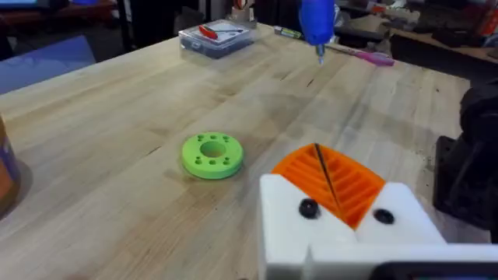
Q: How wide is the perforated lime disc at (x=212, y=148) where the fingers would close on it (inches)? Round it.
A: 3 inches
Q: What depth would a depth sensor at the camera report for the perforated lime disc at (x=212, y=148) (inches)? Round it.
A: 17 inches
